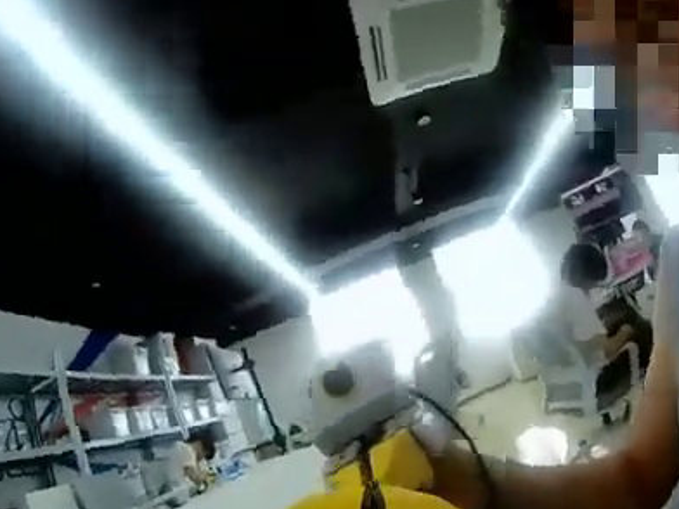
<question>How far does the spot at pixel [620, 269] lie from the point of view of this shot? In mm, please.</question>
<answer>2163</answer>
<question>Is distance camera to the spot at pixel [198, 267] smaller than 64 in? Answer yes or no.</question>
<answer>No</answer>
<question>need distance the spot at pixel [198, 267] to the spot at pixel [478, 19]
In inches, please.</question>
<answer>132.8</answer>
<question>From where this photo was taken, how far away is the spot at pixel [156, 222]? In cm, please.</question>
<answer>282.9</answer>
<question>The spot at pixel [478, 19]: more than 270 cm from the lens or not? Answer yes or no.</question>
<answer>No</answer>
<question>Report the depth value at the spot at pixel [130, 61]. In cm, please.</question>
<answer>151.0</answer>
